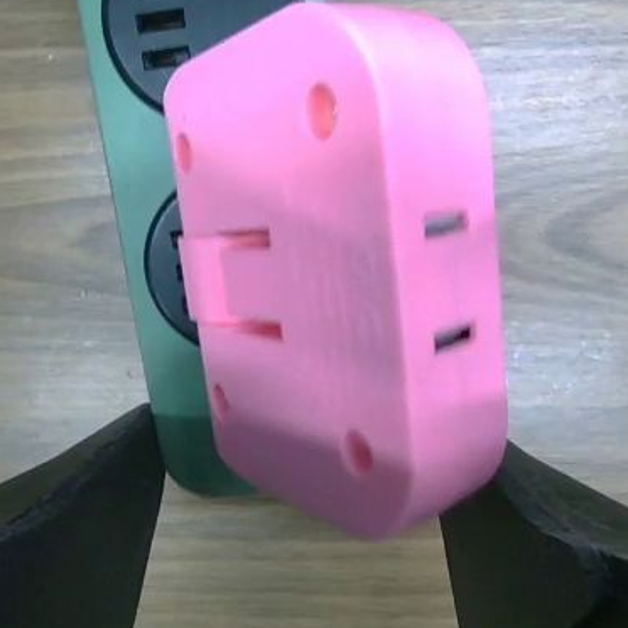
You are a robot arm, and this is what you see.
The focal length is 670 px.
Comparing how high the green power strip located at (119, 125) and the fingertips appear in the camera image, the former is higher.
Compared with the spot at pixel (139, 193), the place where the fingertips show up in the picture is lower.
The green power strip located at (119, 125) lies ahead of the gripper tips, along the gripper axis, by 2.9 centimeters.
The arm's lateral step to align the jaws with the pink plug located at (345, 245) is 0.8 centimeters to the right.
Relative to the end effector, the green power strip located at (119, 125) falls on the left.
